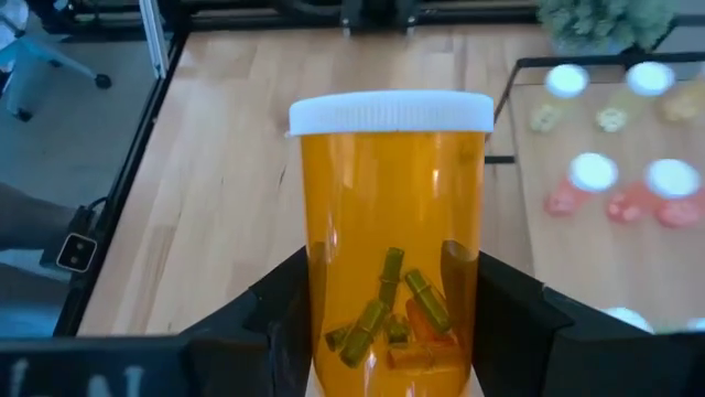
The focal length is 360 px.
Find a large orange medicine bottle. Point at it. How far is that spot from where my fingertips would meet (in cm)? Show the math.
Where the fingertips would meet: pixel (385, 257), depth ≈ 10.9 cm
Large orange medicine bottle: pixel (392, 221), depth ≈ 7.2 cm
Ahead = object depth − fingertip depth = 7.2 − 10.9 = -3.7 cm
Right of the fingertips ≈ -0.2 cm
Down from the fingertips ≈ -1.4 cm
Distance = √(ahead² + right² + down²) = √((-3.7)² + (-0.2)² + (-1.4)²) = 4.0 cm
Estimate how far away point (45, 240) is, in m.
0.44
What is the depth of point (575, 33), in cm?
45.0
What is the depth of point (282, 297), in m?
0.07
